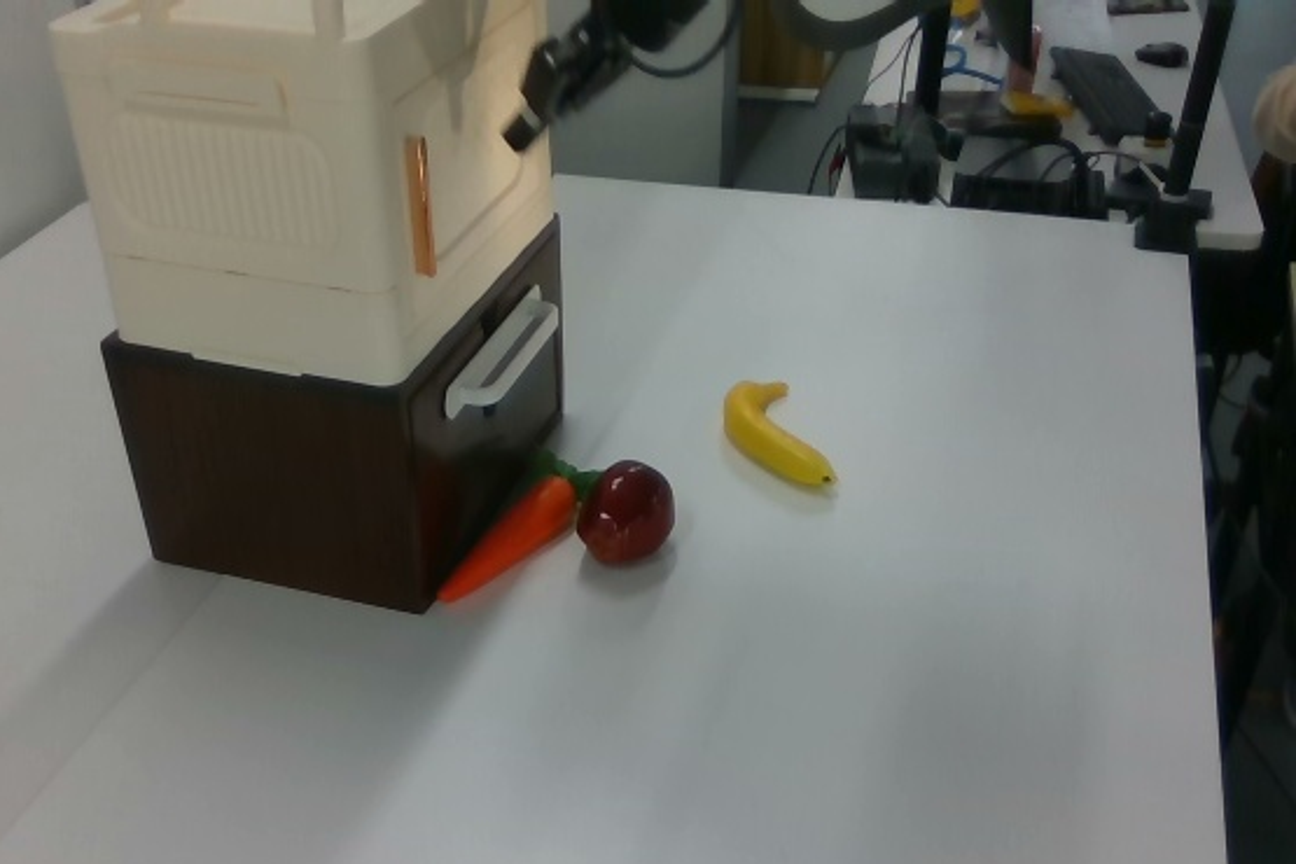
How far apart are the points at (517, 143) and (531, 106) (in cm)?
3.1
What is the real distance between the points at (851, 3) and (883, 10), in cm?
2.0
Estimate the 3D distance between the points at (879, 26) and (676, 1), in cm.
17.1
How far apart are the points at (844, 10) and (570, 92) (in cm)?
25.0
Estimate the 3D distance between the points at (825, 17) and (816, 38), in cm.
2.1
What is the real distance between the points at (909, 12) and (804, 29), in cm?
6.2
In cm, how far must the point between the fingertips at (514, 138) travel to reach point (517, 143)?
1.5
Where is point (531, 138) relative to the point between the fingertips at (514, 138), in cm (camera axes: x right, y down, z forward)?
1.2, 0.4, -1.4
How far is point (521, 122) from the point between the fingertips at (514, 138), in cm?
2.5
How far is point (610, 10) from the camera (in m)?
0.96
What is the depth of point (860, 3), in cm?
82.0
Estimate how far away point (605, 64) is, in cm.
99.7
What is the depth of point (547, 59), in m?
0.97
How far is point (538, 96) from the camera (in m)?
1.02
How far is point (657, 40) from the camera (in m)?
0.98
